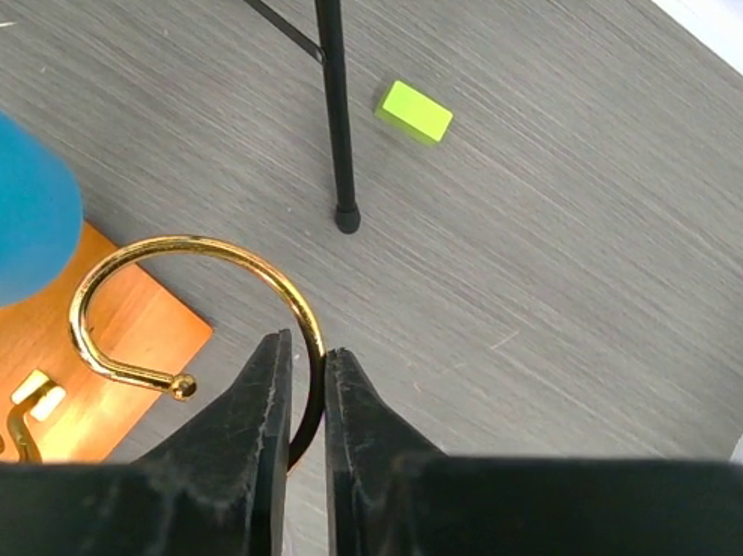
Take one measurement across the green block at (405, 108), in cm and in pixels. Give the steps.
Physical span ≈ 5.1 cm
Edge pixels: (385, 96), (444, 132)
Apparent span = sqrt((444 - 385)^2 + (132 - 96)^2) = 69 px
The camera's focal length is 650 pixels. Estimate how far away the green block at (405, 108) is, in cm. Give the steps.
Distance = focal length * physical span / apparent span = 650 * 5.1 / 69 = 48.0 cm
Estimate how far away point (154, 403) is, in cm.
45.8
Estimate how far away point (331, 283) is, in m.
0.488
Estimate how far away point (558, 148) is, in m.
0.529
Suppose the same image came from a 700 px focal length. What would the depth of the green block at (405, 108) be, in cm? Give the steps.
Distance = focal length * physical span / apparent span = 700 * 5.1 / 69 = 51.7 cm
